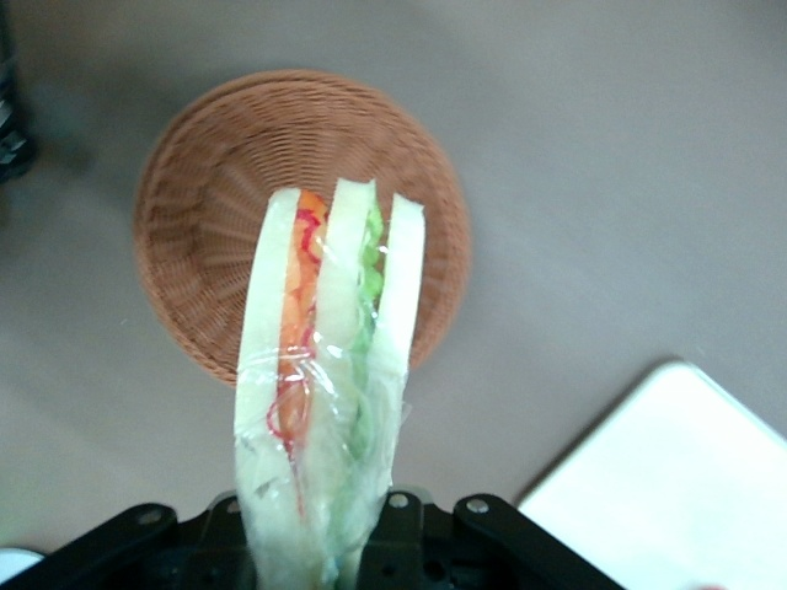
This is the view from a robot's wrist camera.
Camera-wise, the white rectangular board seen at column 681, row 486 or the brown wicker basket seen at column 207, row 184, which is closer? the brown wicker basket
